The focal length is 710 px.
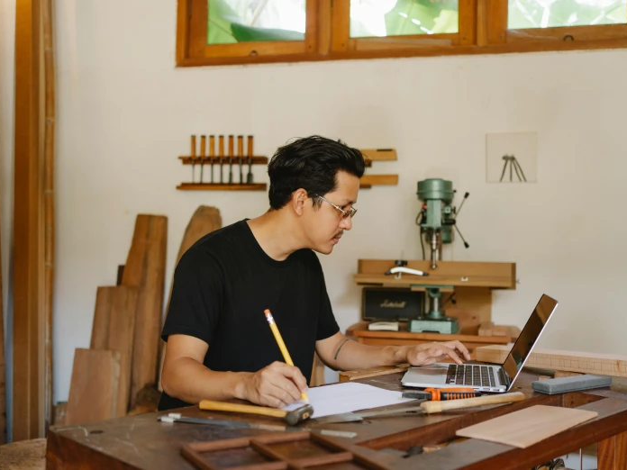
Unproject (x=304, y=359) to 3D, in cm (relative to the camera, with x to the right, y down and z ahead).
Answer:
(-3, 39, 220)

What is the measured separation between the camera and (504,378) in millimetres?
1860

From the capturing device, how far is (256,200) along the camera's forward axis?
167 inches

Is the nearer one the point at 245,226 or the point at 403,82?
the point at 245,226

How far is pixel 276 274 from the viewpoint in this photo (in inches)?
84.5

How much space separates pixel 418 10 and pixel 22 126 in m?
2.36

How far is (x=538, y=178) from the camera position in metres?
3.84

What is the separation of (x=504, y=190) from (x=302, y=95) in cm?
129

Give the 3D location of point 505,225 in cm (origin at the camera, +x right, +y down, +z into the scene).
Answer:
(105, -5, 387)

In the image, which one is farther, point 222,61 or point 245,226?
point 222,61

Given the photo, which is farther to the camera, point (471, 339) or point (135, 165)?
point (135, 165)

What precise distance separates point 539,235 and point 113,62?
2.78m

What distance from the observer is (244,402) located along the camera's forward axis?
1578 millimetres

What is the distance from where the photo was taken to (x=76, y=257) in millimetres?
4503

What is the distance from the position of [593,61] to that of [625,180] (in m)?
0.66

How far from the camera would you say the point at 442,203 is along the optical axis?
12.0 feet

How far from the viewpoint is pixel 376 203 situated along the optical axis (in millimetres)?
4064

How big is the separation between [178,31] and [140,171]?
89 cm

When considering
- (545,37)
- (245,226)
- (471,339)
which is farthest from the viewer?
(545,37)

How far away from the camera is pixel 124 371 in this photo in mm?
3910

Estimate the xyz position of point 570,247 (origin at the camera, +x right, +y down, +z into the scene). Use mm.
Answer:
(1373, 65, 3780)

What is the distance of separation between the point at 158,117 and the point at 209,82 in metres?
0.39

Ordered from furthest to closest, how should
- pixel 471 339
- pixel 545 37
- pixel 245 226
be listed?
pixel 545 37
pixel 471 339
pixel 245 226
